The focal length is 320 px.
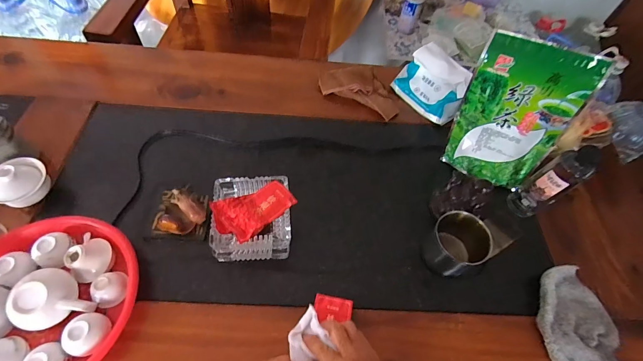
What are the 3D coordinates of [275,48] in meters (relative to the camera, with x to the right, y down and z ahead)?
(-0.196, -0.566, 1.388)

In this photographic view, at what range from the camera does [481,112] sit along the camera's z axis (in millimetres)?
606

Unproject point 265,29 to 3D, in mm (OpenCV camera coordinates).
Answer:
(-237, -637, 1366)

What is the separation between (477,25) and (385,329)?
3.605 ft

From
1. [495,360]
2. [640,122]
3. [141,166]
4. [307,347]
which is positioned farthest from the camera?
[640,122]

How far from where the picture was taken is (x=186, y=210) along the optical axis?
544mm

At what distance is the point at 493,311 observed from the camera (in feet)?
1.724

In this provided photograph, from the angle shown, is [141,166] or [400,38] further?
[400,38]

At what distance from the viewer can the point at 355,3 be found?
142.7 cm

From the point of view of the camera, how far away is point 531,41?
0.499 m

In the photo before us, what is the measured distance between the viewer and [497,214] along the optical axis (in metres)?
0.599

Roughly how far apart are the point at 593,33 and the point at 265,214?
167.6cm

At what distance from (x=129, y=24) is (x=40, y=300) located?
882 millimetres

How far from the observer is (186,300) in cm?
49.8

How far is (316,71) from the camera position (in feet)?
2.518

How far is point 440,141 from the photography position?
705mm

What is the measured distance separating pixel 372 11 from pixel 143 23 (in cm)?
111.4

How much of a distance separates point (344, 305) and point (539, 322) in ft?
1.003

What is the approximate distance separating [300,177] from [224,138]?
0.189 meters

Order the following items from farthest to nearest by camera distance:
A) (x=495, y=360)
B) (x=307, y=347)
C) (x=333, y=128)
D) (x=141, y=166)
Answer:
(x=333, y=128), (x=141, y=166), (x=495, y=360), (x=307, y=347)

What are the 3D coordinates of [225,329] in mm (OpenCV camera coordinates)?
(-142, 221, 479)

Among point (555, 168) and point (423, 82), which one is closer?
point (555, 168)
